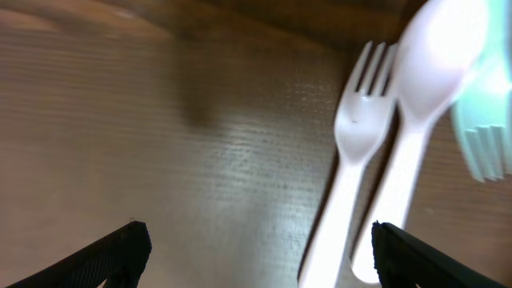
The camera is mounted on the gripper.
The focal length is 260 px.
Would a line sliding down from the top of the photo reach the spoon located at <442, 42> before the white fork located at <366, 107>? -> yes
If the camera were rotated 180 degrees about its viewing axis, would the white fork located at <366, 107> appear to the left of the gripper? -> yes
In a left-to-right mirrored copy of this picture, which half holds the white fork located at <366, 107>: left or right? -> left
